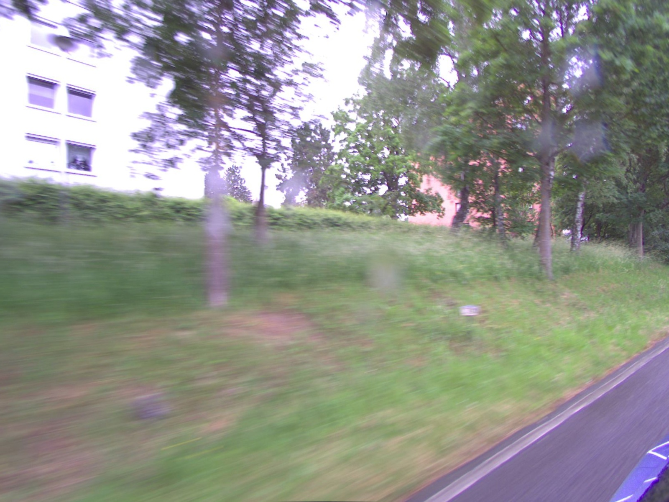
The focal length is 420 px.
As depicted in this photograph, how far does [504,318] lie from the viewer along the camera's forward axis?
808cm

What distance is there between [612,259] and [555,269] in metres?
7.22

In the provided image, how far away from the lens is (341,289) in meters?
7.16

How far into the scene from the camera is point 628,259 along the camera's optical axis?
732 inches

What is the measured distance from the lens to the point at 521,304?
9210 mm

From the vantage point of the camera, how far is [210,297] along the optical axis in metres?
5.34

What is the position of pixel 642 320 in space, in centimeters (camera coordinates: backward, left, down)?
(-814, -597, 130)

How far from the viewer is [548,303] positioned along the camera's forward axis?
1008 centimetres

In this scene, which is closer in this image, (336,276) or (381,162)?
(336,276)

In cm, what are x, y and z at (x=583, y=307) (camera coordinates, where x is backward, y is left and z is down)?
(-1044, -619, 134)

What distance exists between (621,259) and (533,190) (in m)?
4.55

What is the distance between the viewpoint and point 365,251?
8.25 metres

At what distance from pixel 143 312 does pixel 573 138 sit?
10783 mm

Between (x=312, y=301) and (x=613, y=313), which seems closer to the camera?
(x=312, y=301)

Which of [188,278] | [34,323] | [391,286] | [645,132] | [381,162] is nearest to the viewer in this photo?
[34,323]

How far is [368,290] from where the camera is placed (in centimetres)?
757

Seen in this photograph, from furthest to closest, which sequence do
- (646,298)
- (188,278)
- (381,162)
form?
(381,162)
(646,298)
(188,278)

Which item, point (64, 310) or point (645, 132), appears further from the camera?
point (645, 132)

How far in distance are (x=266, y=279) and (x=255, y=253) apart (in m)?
0.78

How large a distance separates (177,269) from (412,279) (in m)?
4.79

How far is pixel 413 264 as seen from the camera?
8.91 meters

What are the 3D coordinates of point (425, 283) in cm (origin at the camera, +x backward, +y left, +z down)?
(-849, -184, 64)

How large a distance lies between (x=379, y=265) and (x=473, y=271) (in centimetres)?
309
